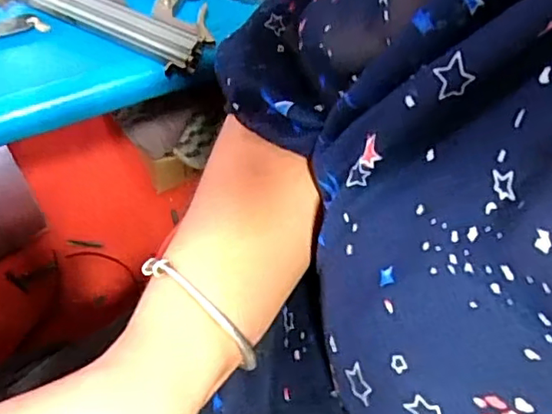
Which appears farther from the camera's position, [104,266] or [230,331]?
[104,266]

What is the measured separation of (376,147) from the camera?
8.89 inches

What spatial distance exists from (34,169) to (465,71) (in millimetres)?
937

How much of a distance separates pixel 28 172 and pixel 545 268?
96.7 centimetres

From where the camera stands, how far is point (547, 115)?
0.185 m

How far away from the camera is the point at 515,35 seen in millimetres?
185

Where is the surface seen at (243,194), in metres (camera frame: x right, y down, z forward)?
(-0.018, -0.007, 0.285)

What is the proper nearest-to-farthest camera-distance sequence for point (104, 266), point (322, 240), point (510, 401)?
point (510, 401) → point (322, 240) → point (104, 266)

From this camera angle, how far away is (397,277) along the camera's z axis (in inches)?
8.51

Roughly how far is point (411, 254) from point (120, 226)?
3.035ft

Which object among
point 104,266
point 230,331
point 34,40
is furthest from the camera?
point 104,266

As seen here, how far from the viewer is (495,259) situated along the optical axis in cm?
18.4

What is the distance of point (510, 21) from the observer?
0.601ft

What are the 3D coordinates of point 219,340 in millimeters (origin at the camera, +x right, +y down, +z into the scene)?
(-26, 55, 241)

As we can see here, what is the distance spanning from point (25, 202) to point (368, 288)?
2.988ft

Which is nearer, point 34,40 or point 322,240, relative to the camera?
point 322,240

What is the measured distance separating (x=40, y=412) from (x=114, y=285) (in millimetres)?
755

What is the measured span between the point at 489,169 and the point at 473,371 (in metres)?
0.065

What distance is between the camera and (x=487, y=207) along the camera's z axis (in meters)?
0.193

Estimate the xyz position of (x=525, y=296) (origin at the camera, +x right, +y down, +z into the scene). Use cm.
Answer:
(6.9, 2.4, 18.1)

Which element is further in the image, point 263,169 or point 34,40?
point 34,40

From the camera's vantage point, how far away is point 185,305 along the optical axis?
238 mm

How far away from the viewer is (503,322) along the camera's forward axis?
191 millimetres
